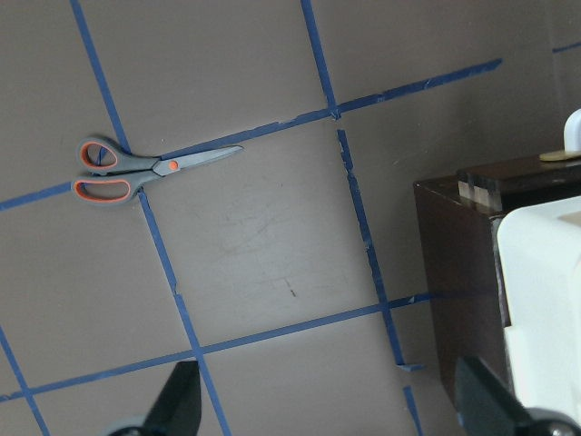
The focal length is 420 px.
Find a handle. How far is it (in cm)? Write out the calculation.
Location: (132, 181)
Edge pixels: (115, 175), (118, 203)
Apparent size = sqrt((118 - 115)^2 + (203 - 175)^2) = 28 px
Actual size: about 3.0 cm
Distance from the camera = focal length * actual size / apparent size = 420 * 3.0 / 28 = 45.0 cm
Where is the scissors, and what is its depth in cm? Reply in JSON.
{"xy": [100, 154], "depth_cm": 44.8}
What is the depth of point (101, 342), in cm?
49.8
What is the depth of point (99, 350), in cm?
50.0
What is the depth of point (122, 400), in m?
0.514
